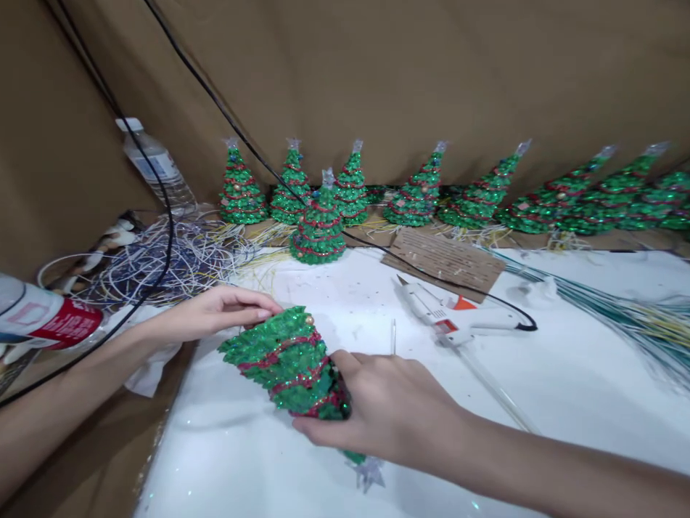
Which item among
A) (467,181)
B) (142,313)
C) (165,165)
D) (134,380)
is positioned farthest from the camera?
(467,181)

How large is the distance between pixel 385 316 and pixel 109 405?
0.327 metres

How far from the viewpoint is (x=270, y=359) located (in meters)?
0.186

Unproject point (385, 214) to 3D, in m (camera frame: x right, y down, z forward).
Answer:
(0.085, -0.128, 0.508)

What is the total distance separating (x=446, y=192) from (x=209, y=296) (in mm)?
590

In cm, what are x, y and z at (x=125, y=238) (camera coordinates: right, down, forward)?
(-38.9, -4.9, 35.0)

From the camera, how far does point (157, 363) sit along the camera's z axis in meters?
0.212

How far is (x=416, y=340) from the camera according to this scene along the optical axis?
0.306 meters

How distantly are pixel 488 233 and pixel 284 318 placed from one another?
0.469 meters

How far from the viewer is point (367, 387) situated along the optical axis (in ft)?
0.567

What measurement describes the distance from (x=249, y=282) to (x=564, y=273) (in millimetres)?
523

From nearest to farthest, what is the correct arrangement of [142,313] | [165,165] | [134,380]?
[134,380] → [142,313] → [165,165]

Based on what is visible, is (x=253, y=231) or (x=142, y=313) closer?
(x=142, y=313)

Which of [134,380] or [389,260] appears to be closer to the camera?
[134,380]

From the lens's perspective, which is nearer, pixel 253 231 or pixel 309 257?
pixel 309 257

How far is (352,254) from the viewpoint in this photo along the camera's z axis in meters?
0.425

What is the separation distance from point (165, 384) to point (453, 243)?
0.488m

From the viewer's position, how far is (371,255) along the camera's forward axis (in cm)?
43.1

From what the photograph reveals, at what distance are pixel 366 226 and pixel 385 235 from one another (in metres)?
0.050

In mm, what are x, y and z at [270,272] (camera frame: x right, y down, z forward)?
(-124, 31, 365)

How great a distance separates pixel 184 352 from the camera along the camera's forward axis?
24.4 cm

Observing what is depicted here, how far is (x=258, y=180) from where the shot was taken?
1.545 ft

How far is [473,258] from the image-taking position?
41.5cm
